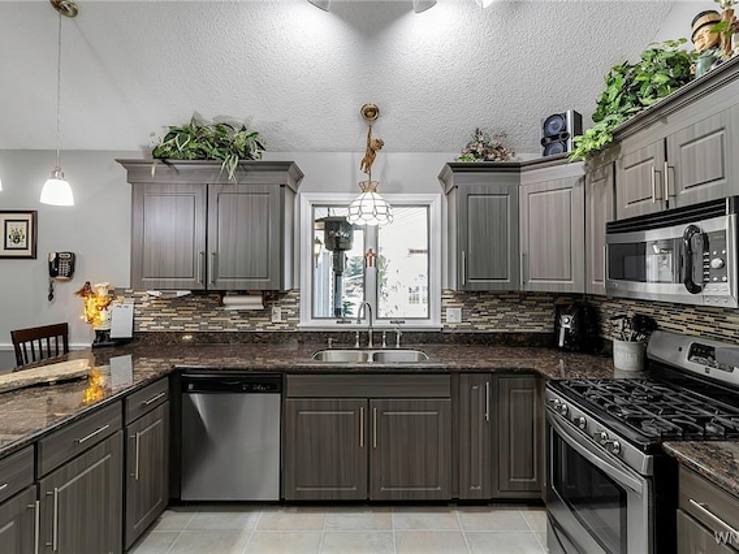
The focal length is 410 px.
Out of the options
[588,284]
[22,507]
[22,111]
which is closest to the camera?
[22,507]

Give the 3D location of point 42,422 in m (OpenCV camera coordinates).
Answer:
(-1.19, 0.53, 1.50)

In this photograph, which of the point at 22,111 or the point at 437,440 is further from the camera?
the point at 22,111

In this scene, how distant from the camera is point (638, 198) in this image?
2015 millimetres

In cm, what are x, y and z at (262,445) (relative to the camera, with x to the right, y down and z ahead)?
(-65, 102, 248)

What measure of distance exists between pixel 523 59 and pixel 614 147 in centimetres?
86

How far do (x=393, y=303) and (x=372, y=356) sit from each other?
19.4 inches

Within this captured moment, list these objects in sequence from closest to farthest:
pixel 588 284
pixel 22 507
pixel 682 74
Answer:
pixel 22 507
pixel 682 74
pixel 588 284

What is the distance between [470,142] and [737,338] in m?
2.02

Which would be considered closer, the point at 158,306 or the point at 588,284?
the point at 588,284

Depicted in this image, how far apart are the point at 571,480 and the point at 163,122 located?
11.1 ft

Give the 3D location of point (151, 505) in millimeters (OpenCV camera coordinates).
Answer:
(-1192, 1251, 2252)

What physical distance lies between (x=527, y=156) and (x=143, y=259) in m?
2.94

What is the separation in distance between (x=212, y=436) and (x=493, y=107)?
287 cm

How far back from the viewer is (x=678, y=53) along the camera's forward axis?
193 centimetres

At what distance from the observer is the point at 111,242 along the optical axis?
3.25 metres

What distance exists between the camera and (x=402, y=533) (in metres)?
2.29

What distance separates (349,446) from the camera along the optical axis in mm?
2479

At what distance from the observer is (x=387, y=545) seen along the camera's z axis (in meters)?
2.18

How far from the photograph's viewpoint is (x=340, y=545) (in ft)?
7.17

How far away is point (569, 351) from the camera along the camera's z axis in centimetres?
286

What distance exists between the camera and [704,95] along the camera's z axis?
62.7 inches
